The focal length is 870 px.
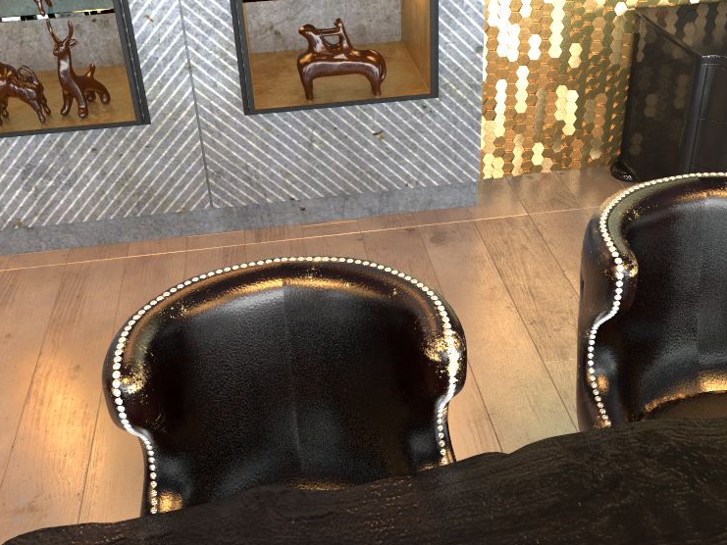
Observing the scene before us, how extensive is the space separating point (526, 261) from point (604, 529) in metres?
2.28

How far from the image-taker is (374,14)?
3774mm

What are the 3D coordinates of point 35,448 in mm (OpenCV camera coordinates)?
(-968, 520, 2588)

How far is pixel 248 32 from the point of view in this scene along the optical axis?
12.3ft

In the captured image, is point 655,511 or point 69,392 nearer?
point 655,511

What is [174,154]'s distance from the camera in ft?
11.1

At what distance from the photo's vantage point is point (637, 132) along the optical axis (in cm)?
367

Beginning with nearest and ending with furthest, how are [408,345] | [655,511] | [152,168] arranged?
[655,511]
[408,345]
[152,168]

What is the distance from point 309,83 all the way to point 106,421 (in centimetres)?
144

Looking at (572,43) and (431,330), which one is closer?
(431,330)

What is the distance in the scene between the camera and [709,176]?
150cm

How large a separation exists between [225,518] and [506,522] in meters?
0.36

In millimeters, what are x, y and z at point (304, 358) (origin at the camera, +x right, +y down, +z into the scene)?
(-91, 132, 1346)

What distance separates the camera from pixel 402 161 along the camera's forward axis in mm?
3517

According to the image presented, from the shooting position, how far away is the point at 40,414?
2.71 meters

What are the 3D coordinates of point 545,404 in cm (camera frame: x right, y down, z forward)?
(55, 40, 264)

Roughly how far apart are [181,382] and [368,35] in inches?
112

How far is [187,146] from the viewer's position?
3.36m

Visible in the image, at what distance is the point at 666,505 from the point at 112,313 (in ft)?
7.94

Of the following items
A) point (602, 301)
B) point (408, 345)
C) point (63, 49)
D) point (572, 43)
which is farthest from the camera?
point (572, 43)

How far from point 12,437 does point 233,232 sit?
129cm

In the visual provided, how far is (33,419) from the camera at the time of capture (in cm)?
270

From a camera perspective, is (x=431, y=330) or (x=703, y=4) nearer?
(x=431, y=330)
